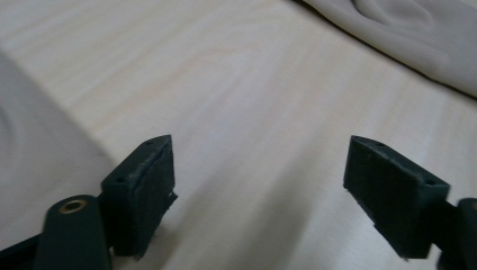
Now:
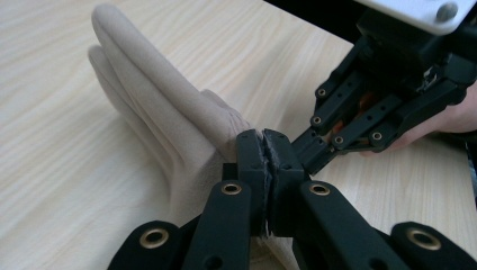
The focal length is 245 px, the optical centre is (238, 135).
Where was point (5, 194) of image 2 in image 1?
[129, 37]
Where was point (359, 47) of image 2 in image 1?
moved
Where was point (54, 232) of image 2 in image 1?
[167, 64]
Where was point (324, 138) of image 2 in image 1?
moved
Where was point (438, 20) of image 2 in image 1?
moved
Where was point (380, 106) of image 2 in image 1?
moved
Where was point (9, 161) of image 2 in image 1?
[128, 17]
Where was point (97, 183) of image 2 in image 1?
[196, 35]
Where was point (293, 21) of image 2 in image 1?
out of view
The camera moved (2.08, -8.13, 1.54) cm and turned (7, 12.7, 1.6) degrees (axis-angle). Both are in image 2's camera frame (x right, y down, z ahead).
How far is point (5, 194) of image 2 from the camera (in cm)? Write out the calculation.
In image 1: (129, 37)
Lens distortion: small
With the camera's turn undone = (129, 37) rotated by (-7, -12.7, -1.6) degrees = (60, 64)
Disparity in y = 64 - 194 = -130 px
Pixels from centre = 64 - 135 = -71 px
Depth = (focal length · move down - pixels from centre · move ahead) / disparity = (245 · (-8.13) - (-71) · 1.54) / (-130) = (-1991.85 - (-109.34)) / (-130) = -1882.51 / (-130) = 14.5 cm
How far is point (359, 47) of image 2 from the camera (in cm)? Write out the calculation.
In image 1: it moved, so can't triangulate
Depth by eye ≈ 17.3 cm
